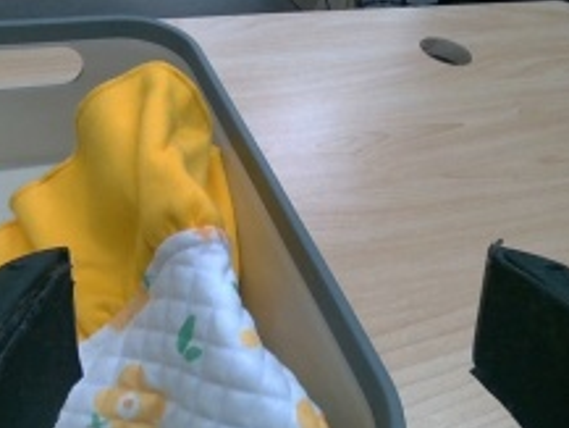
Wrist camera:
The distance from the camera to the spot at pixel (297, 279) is 21.2 cm.
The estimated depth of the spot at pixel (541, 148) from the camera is 46.8 cm.
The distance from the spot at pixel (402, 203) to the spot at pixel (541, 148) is 15.4 cm.
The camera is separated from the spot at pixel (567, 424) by 8.1 cm.
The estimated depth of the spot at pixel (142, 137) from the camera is 20.5 cm.
